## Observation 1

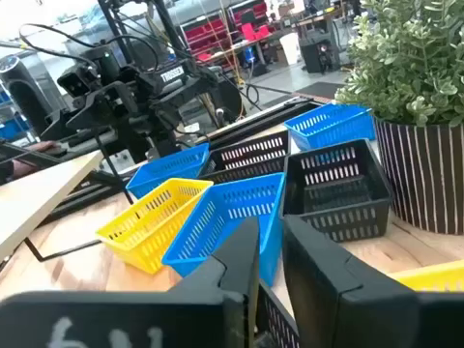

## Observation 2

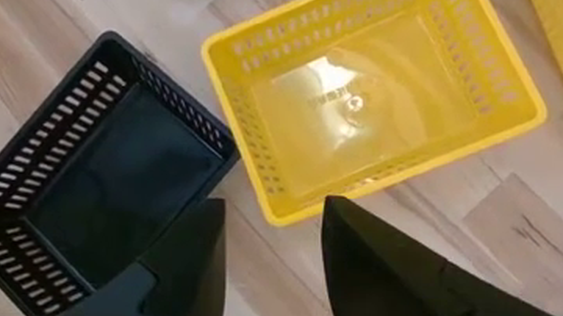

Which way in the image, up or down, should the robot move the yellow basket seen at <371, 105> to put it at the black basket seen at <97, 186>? Down.
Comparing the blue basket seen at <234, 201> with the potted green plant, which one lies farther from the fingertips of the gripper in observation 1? The blue basket.
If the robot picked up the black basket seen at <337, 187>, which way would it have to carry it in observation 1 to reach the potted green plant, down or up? Up.
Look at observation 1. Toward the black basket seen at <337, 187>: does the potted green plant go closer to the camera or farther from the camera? Farther.
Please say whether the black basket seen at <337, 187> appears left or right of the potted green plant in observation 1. Left.
